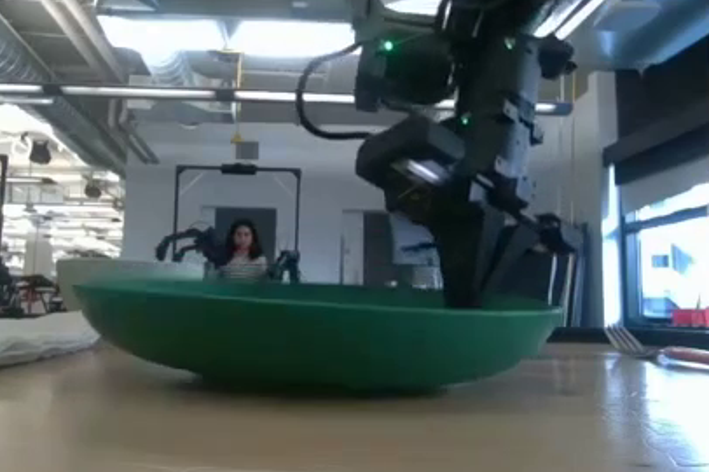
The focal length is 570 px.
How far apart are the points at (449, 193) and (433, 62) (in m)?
0.10
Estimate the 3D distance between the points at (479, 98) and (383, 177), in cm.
8.8
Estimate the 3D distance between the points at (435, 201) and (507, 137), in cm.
6.5
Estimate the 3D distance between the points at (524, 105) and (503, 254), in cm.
10.5
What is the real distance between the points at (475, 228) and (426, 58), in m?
0.13
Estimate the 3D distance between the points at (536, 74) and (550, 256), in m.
0.14
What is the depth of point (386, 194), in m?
0.45
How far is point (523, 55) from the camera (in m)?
0.40
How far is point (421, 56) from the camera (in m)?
0.41
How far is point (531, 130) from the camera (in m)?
0.40
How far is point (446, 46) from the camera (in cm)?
40.5
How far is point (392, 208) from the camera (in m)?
0.46
